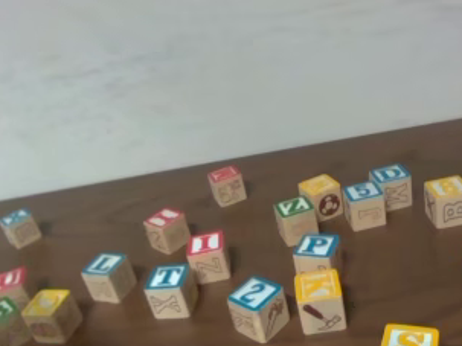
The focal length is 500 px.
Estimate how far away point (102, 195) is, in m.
0.619
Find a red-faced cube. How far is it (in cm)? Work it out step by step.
Position in the image: (208, 256)
Edges: (203, 235), (212, 280)
Apparent size = sqrt((212 - 203)**2 + (280 - 235)**2) = 46 px
Actual size ~ 3.8 cm
Distance from the camera = focal length * actual size / apparent size = 500 * 3.8 / 46 = 41.3 cm
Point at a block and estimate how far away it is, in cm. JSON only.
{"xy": [410, 342], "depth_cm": 27.4}
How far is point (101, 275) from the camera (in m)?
0.403
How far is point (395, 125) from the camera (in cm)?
59.6
